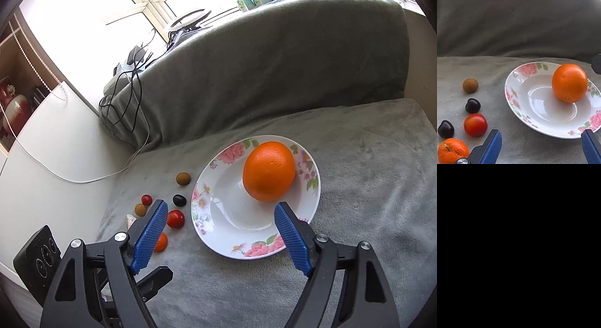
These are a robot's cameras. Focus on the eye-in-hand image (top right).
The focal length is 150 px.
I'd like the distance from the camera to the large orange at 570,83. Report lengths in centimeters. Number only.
24.2
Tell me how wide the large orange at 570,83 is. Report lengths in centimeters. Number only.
6.3
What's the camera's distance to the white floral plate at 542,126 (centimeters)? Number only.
21.0
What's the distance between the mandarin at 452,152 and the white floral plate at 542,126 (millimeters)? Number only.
125
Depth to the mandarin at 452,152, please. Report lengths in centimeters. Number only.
13.8
